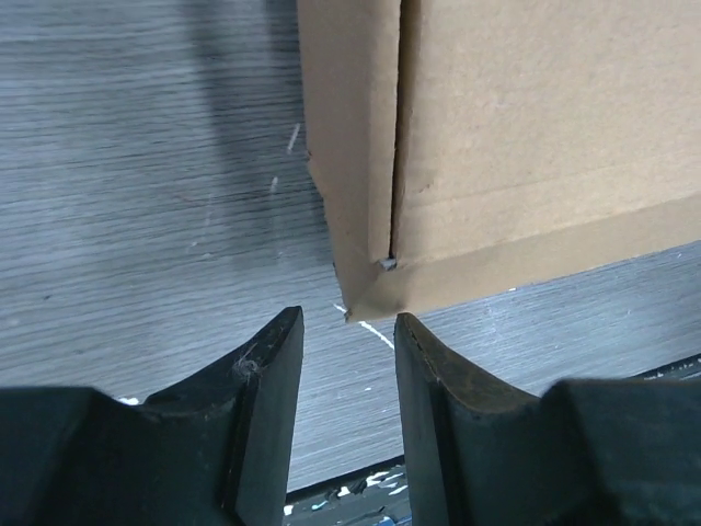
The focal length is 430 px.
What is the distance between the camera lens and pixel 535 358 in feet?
0.860

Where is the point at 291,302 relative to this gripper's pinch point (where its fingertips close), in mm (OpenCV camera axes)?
(-22, -1, 30)

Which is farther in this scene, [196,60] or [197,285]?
[197,285]

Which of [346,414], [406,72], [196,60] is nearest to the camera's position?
[406,72]

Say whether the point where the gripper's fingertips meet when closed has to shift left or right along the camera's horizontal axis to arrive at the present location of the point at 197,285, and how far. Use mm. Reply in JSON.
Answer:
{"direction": "left", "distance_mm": 55}

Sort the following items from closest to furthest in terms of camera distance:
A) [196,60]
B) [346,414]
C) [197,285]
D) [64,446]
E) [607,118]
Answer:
[64,446], [607,118], [196,60], [197,285], [346,414]

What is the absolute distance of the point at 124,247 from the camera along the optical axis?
144 millimetres

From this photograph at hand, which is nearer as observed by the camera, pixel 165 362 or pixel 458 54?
pixel 458 54

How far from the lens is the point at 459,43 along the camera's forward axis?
8.1cm

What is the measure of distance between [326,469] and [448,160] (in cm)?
21.0

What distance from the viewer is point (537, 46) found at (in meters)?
0.087

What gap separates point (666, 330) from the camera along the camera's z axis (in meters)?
0.300

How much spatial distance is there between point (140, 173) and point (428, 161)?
0.305ft

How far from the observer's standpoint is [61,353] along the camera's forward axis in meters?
0.156

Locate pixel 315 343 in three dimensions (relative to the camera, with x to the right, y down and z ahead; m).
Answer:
(-0.016, 0.035, 0.195)

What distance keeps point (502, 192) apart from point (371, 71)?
45 mm

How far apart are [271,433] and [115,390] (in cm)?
11.2

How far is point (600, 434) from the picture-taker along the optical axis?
33 mm

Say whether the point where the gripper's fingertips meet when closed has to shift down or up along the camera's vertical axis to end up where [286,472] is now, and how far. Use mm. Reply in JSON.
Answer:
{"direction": "down", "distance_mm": 39}

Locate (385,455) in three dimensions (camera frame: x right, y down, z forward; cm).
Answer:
(2.1, 11.5, 25.9)

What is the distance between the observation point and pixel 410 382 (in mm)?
105

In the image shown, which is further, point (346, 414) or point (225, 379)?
point (346, 414)

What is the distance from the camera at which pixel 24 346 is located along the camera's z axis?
0.150m

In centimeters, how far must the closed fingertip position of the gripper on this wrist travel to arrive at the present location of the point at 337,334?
5.0

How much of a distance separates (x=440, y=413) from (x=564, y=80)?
0.251 ft

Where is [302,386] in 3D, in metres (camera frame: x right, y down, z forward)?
(-0.023, 0.058, 0.206)

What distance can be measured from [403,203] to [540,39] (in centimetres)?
4.3
